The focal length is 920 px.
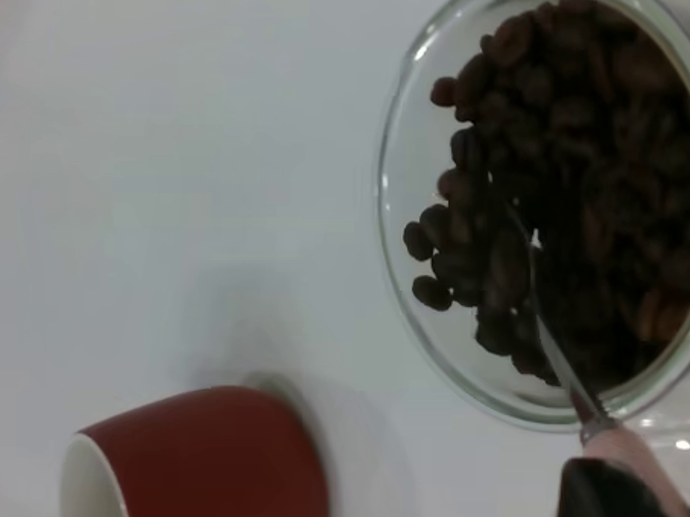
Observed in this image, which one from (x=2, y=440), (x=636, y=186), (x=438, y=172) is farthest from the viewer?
(x=2, y=440)

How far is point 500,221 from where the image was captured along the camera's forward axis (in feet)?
0.646

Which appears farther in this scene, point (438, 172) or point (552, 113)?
point (438, 172)

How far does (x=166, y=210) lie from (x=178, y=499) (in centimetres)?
17.7

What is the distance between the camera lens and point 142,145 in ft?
1.556

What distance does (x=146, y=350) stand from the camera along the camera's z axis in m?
0.497

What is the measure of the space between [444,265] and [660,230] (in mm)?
54

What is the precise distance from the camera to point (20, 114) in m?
0.606

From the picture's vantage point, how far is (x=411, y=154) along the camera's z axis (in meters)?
0.209

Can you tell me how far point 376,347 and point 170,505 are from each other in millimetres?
93

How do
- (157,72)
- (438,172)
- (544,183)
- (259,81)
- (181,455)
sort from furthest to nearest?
(157,72), (259,81), (181,455), (438,172), (544,183)

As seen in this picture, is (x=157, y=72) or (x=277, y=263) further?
(x=157, y=72)

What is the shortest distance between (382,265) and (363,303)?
19 millimetres

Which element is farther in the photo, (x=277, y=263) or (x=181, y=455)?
(x=277, y=263)

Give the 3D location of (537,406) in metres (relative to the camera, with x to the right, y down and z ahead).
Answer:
(0.039, 0.030, 0.192)

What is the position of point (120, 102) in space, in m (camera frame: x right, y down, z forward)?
(-0.119, -0.083, 0.488)

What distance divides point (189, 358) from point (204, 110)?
125 mm

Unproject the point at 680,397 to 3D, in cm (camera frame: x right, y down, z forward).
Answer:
(8.7, 3.6, 24.8)

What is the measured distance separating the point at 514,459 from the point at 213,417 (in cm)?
12.2

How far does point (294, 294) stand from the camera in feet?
1.251

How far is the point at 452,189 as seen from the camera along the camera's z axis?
0.205 m

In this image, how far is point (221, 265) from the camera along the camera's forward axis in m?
0.424

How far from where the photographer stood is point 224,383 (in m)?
0.435
